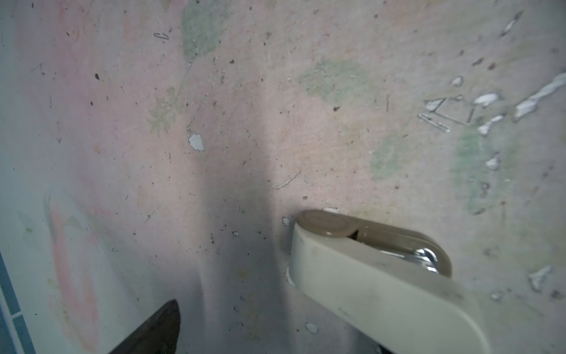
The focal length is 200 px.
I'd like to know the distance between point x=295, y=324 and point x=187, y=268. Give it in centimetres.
My estimate is 8.6 centimetres.
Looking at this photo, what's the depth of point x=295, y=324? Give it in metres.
Roughly 0.123 metres.
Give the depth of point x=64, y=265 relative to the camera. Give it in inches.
Roughly 8.9 inches.
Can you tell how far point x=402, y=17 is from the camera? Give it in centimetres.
Close to 7.9 centimetres.
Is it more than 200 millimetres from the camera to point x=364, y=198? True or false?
False
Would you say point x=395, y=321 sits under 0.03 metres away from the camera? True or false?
False
